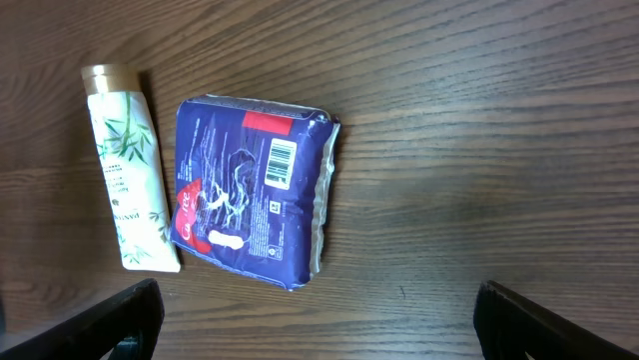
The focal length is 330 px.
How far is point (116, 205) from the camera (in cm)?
32.8
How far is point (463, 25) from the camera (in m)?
0.223
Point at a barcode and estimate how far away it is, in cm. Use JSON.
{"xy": [281, 161], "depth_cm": 22.4}
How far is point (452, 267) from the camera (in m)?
0.242
